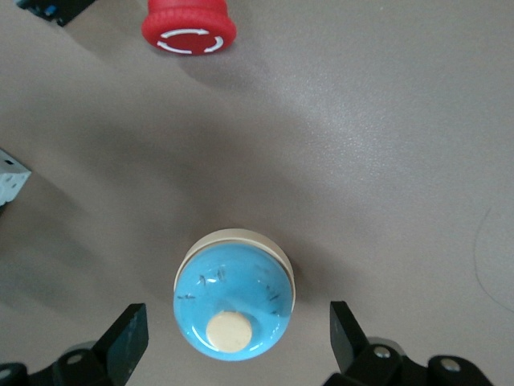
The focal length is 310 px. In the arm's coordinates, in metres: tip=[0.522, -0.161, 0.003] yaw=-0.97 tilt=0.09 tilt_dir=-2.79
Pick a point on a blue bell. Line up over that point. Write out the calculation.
Blue bell: pixel (233, 310)
Spot straight below the gripper: (238, 307)
Offset right in the picture ≈ 0.001 m
Offset up in the picture ≈ 0.015 m
Picture right, in the arm's axes = (cos(yaw), sin(yaw)) = (cos(-0.97), sin(-0.97)) = (0.565, -0.825)
Picture up, in the arm's axes = (-sin(yaw), cos(yaw)) = (0.825, 0.565)
Move = offset right * picture right + offset up * picture up = 0.001 * (0.565, -0.825) + 0.015 * (0.825, 0.565) = (0.013, 0.008) m
Goal = tip + move = (0.522, -0.161) + (0.013, 0.008) = (0.535, -0.153) m
Distance to move = sqrt(0.013^2 + 0.008^2) = 0.015 m
Lined up before the move (within 0.02 m)? 0.015 < 0.02, so yes
